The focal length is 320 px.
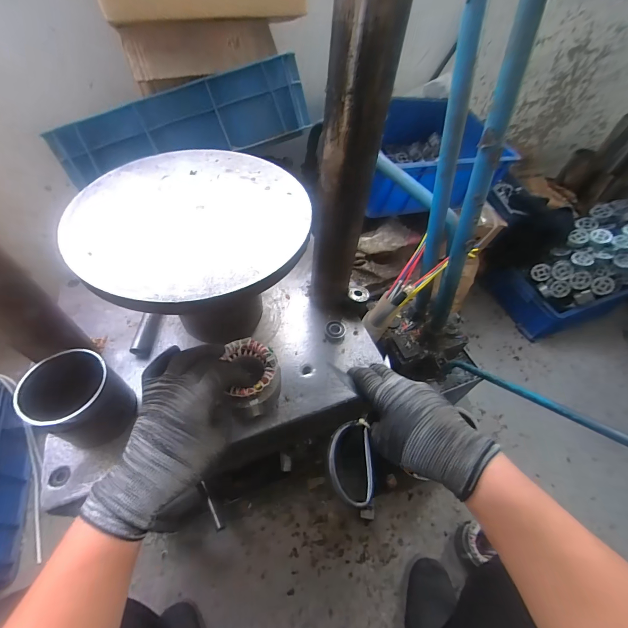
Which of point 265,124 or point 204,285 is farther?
point 265,124

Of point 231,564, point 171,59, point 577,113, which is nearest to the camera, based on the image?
point 171,59

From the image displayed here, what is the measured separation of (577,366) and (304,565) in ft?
2.97

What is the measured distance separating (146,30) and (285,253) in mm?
472

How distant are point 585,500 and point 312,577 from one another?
67.6 centimetres

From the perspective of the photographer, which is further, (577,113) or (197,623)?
(577,113)

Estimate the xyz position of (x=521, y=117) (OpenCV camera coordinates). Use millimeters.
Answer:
(708, -670, 1082)

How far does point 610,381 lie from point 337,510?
843mm

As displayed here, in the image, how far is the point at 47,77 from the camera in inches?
24.30

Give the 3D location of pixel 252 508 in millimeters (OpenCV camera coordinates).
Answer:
(-137, 435, 708)

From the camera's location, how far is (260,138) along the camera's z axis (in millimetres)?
557

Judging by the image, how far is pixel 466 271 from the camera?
0.97 meters

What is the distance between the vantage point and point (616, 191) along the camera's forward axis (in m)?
1.03

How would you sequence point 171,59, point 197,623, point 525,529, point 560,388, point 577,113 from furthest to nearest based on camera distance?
1. point 577,113
2. point 560,388
3. point 197,623
4. point 171,59
5. point 525,529

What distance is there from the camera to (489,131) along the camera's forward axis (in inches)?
13.65

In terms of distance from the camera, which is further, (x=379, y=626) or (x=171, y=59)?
(x=379, y=626)

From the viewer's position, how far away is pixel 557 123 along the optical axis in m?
1.12

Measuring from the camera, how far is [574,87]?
40.64 inches

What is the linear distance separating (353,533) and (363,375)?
52.4cm

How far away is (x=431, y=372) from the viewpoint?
597 millimetres

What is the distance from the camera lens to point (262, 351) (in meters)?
0.39

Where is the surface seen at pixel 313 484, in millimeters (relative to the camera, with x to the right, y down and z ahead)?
(-2, 396, 737)

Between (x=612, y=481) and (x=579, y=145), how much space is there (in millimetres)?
1187
